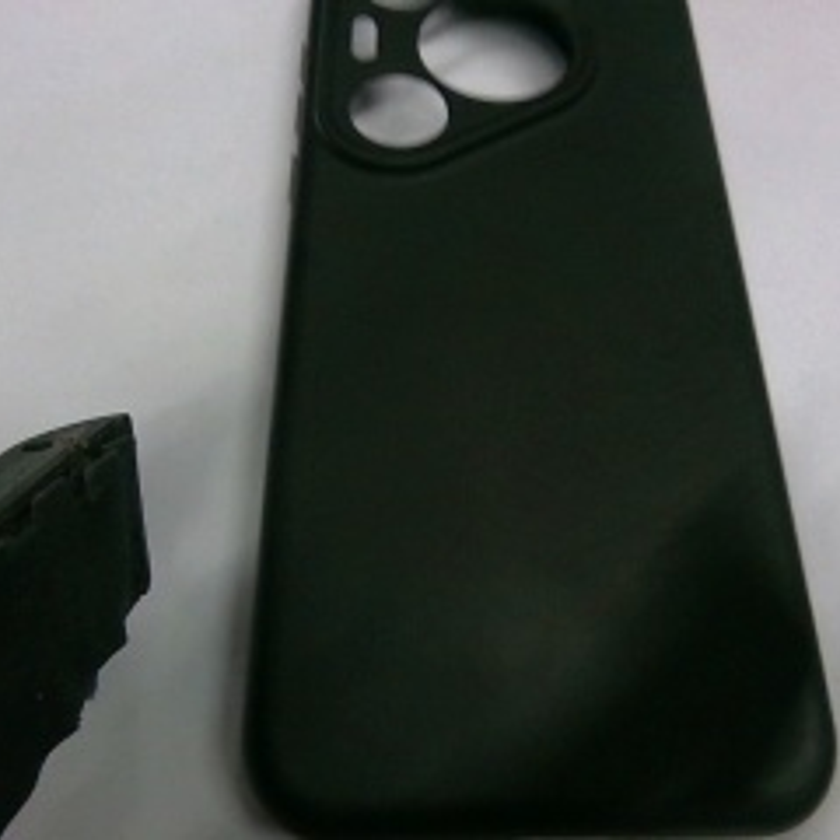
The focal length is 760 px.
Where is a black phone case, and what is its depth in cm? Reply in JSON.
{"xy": [537, 666], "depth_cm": 9.8}
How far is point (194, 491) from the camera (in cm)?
11.4
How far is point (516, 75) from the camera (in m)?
0.150
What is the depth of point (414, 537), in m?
0.103
